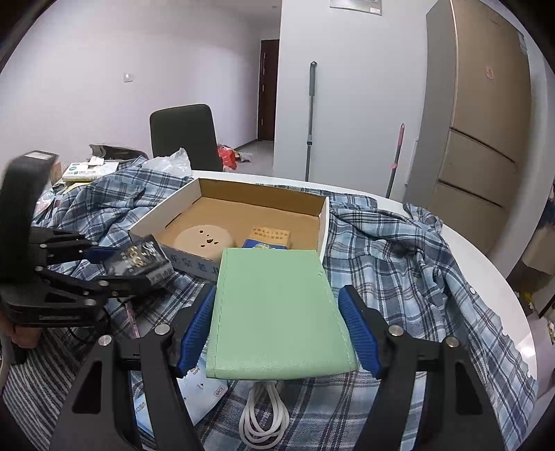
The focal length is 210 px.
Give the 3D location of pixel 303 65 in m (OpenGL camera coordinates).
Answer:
(0.169, 1.037, -1.024)

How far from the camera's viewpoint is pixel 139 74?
1.19 metres

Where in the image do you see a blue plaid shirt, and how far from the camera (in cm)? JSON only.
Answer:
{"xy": [399, 250], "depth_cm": 28.2}

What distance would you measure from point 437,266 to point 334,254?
0.14 metres

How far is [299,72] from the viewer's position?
1058 millimetres

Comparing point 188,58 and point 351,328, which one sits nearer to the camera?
point 351,328

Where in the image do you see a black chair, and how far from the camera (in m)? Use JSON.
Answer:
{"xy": [184, 135], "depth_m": 0.962}

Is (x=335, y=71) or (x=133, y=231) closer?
(x=133, y=231)

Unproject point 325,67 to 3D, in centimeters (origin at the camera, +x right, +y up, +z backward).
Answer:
(30.3, 100.5, -99.0)

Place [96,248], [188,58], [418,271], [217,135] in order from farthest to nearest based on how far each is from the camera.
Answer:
[217,135]
[188,58]
[418,271]
[96,248]

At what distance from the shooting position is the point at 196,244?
0.834 ft

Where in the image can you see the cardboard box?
[323, 222]

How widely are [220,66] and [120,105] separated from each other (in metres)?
1.68

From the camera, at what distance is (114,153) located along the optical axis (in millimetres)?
480

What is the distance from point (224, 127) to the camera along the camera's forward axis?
9.297 ft

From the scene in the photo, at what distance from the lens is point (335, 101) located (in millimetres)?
1099

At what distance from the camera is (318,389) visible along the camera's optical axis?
0.445ft

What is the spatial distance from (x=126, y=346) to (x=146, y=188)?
1.212ft

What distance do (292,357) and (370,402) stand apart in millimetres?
119

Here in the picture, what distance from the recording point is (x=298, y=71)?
1053 millimetres
